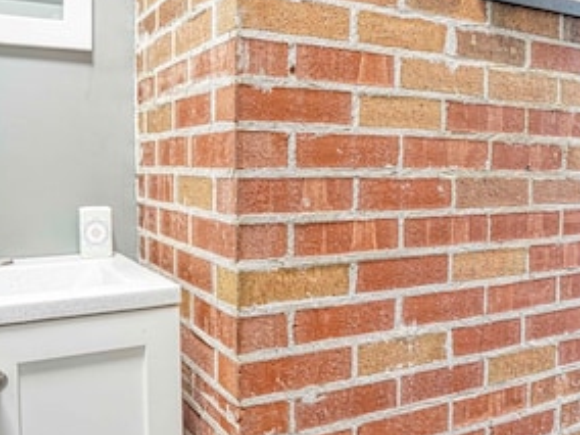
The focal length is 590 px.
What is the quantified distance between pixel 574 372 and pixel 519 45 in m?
0.77

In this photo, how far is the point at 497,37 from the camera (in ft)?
3.86

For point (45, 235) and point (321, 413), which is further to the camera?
point (45, 235)

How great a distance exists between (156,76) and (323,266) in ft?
2.32

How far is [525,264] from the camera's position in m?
1.26

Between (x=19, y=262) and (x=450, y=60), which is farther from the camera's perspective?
(x=19, y=262)

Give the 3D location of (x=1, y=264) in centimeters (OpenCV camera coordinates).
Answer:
(-70, 11, 152)

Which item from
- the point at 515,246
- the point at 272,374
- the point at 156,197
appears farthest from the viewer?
the point at 156,197

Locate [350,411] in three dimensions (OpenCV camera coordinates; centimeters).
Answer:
(11, 35, 109)

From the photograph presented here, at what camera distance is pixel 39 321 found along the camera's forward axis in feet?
3.62

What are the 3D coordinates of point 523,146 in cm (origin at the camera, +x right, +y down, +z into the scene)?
(51, -16, 123)

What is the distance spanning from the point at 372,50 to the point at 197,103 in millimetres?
354

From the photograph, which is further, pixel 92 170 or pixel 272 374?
pixel 92 170

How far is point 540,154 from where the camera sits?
4.12 ft

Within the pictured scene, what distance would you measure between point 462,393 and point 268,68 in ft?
2.49

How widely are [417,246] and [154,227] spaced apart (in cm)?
70

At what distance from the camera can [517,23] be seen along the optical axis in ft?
3.94

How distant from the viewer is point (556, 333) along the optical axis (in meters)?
1.32

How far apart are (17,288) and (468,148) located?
43.7 inches

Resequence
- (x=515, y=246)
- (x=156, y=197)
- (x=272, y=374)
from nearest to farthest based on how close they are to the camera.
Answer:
1. (x=272, y=374)
2. (x=515, y=246)
3. (x=156, y=197)

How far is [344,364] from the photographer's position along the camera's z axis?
1072mm

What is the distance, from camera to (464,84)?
3.75ft

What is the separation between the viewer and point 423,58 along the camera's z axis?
109 centimetres
